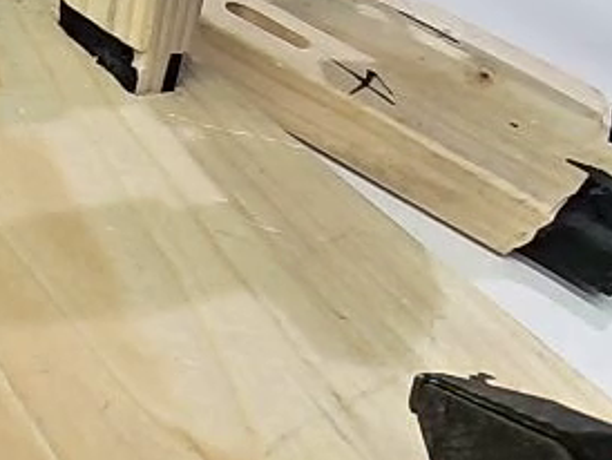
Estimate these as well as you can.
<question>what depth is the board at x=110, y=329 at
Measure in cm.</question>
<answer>About 11.3 cm</answer>
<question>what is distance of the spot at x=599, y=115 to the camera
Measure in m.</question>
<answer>About 0.250 m</answer>
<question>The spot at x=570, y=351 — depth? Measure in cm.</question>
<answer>About 18.9 cm</answer>
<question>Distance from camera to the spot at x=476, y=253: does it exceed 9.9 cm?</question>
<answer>Yes</answer>
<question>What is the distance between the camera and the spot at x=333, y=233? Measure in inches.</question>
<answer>About 6.2 in</answer>
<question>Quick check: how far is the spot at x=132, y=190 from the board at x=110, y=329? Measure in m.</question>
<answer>About 0.038 m</answer>
